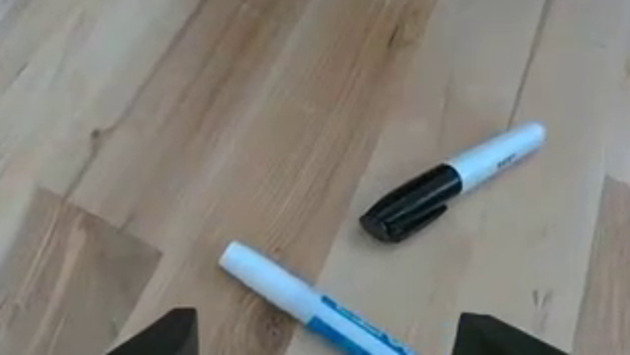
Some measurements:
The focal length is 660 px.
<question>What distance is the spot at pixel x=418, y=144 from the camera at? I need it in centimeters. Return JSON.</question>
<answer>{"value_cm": 23.5}</answer>
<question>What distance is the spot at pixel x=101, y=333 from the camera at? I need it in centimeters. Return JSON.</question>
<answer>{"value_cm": 16.8}</answer>
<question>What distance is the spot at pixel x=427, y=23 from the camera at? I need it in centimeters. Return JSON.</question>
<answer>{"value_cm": 26.5}</answer>
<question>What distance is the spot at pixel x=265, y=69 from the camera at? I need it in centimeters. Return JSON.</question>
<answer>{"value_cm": 22.7}</answer>
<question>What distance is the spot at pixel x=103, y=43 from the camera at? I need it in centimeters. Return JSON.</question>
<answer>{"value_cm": 21.0}</answer>
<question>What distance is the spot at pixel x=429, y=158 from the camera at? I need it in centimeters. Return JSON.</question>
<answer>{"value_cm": 23.4}</answer>
